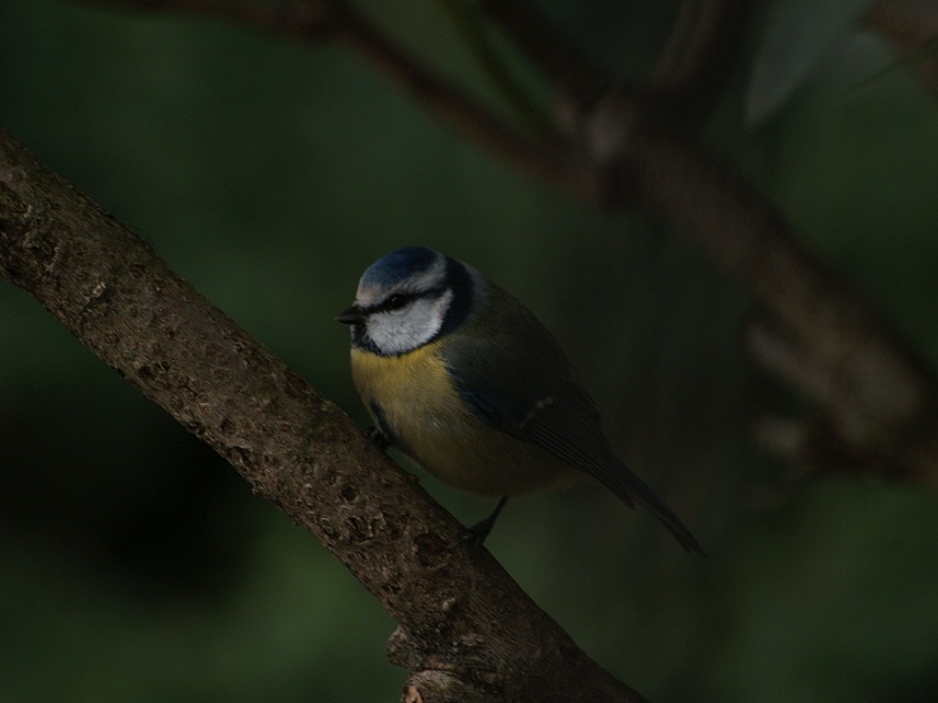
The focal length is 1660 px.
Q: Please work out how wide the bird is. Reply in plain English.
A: I'd put it at 44 millimeters.
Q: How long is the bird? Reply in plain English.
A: About 103 millimeters.
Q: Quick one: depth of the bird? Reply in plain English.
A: The camera is 389 millimeters from the bird.
